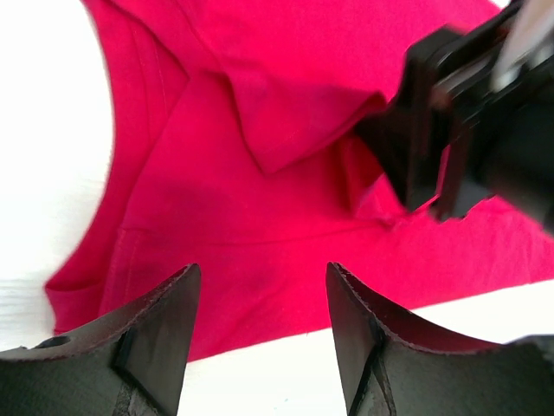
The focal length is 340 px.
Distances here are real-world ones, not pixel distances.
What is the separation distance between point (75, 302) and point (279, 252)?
4.86 inches

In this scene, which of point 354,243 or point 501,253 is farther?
point 501,253

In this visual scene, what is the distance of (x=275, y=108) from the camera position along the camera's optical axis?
0.225 metres

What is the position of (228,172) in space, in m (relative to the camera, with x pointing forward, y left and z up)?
(0.210, 0.033, 0.024)

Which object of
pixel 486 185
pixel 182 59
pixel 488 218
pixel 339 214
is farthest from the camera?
pixel 488 218

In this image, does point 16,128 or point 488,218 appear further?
point 488,218

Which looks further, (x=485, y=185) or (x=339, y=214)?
(x=339, y=214)

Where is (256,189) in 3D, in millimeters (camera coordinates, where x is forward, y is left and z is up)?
(222, 17, 14)

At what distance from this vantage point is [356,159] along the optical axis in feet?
0.826

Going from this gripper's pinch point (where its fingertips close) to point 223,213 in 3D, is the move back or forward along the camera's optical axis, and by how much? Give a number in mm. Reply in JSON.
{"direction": "forward", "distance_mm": 61}

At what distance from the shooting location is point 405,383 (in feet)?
0.197

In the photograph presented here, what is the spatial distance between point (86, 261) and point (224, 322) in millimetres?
89

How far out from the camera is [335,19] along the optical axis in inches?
10.14

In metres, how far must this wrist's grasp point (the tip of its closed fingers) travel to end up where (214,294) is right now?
0.075

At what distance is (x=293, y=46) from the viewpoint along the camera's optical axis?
23.7 cm

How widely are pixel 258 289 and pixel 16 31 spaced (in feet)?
0.611

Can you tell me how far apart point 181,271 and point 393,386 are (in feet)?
0.302

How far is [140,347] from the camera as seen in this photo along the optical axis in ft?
0.267

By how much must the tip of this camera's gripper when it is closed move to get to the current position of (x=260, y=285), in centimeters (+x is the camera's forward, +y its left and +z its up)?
(8.0, 0.7, -2.6)

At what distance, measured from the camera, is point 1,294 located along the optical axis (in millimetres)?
153

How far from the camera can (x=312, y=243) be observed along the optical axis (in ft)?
0.830

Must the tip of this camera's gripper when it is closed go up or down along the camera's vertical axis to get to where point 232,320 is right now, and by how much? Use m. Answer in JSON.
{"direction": "down", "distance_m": 0.046}

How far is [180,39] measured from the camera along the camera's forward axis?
18.8 centimetres

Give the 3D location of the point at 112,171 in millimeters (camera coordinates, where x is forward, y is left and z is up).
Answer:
(175, 89, 21)

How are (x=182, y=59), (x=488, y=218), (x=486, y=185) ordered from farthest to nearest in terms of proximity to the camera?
(x=488, y=218), (x=182, y=59), (x=486, y=185)

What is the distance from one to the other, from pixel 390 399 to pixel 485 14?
0.462 m

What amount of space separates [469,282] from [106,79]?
410 mm
